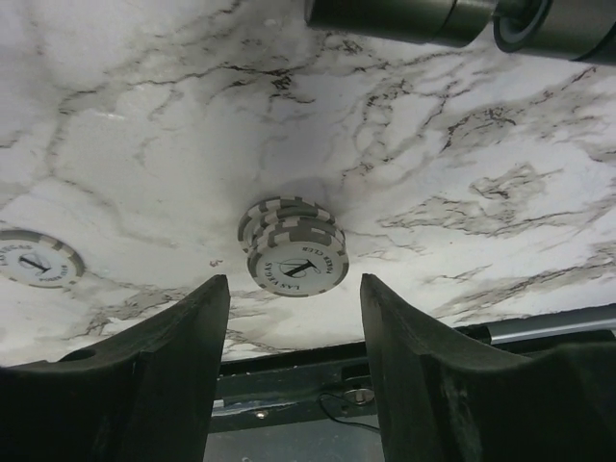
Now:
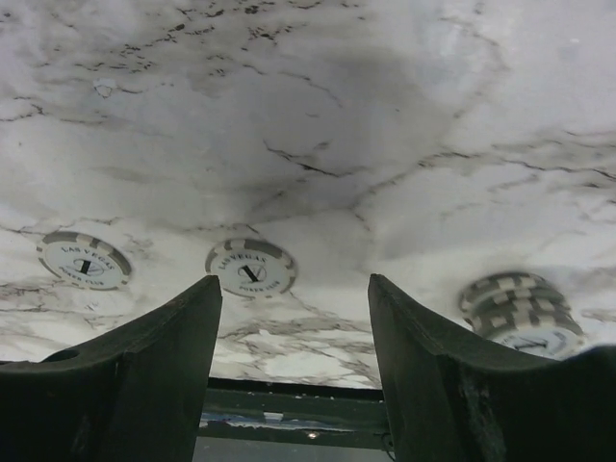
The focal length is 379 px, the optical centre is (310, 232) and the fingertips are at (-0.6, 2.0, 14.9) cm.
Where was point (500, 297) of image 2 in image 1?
[270, 216]
